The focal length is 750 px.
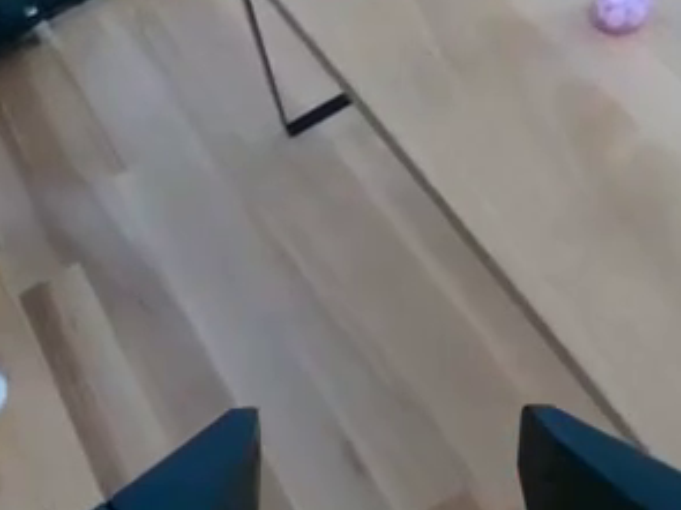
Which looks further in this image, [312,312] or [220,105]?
[220,105]

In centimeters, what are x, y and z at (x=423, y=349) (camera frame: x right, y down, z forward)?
(4.7, 5.4, 42.2)

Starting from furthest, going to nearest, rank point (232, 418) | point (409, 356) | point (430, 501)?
point (409, 356), point (430, 501), point (232, 418)

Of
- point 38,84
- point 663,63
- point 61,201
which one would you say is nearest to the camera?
point 663,63

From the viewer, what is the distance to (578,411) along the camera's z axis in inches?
15.50

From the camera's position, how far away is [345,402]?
412 millimetres

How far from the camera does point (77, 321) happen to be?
18.12 inches

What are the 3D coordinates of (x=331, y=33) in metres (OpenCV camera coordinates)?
(-0.004, -0.098, 0.341)

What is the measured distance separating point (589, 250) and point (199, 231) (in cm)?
27.6

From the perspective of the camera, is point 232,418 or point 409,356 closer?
point 232,418

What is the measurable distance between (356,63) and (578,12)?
97mm

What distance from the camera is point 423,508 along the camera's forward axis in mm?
379

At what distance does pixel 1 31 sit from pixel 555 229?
474 millimetres

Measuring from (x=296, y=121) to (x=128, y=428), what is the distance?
0.749 feet

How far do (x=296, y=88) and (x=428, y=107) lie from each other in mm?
231

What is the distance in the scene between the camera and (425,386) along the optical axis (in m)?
0.411

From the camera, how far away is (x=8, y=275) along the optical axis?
48.4 centimetres

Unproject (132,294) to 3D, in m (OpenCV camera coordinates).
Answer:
(-0.130, 0.025, 0.464)

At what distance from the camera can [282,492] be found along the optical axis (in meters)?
0.392

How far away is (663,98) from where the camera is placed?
0.300 metres

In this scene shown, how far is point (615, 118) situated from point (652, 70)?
0.029 metres

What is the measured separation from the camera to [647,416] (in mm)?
240

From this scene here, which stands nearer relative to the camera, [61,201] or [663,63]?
[663,63]
